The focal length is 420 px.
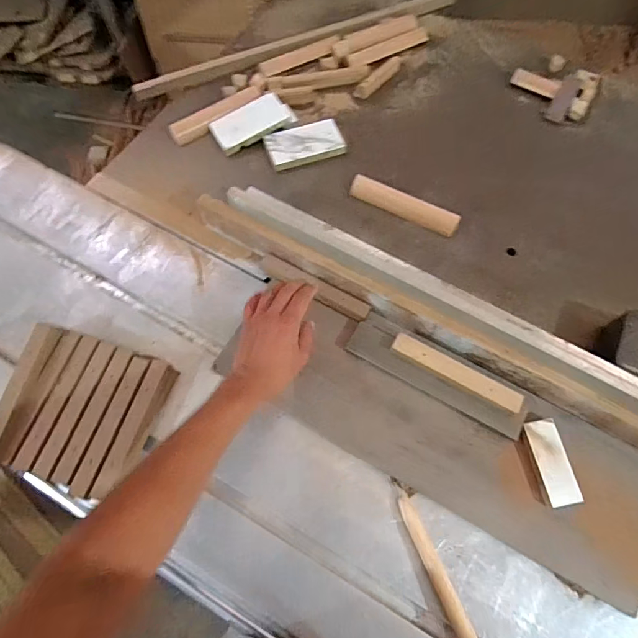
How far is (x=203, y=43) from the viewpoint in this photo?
5.431 feet

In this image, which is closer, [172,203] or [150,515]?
[150,515]

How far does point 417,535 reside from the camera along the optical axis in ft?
1.601

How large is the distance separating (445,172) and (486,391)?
401 millimetres

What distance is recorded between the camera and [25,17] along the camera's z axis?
5.257ft

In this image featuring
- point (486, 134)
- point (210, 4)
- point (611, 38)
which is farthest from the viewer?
point (611, 38)

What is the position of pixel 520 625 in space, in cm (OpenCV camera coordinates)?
(22.9, 34.8, 47.4)

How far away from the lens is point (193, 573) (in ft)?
1.604

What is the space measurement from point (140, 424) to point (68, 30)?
71.45 inches

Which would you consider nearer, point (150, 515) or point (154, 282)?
point (150, 515)

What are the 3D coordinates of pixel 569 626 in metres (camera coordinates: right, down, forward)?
(0.286, 0.351, 0.476)

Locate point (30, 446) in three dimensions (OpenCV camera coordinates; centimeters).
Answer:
(-35.0, 15.5, 50.6)

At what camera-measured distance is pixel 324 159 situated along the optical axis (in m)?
0.719

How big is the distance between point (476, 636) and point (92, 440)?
492 millimetres

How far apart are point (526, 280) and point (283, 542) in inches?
20.35

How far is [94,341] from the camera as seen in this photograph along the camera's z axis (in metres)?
0.552

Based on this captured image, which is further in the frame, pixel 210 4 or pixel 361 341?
pixel 210 4

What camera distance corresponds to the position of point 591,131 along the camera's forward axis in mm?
769

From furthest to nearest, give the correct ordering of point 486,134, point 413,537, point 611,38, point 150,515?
1. point 611,38
2. point 486,134
3. point 413,537
4. point 150,515

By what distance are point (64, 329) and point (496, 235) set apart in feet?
2.161

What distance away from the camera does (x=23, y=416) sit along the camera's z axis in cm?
51.5

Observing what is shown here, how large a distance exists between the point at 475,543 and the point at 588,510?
5.70 inches

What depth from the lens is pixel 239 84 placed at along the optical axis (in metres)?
0.759
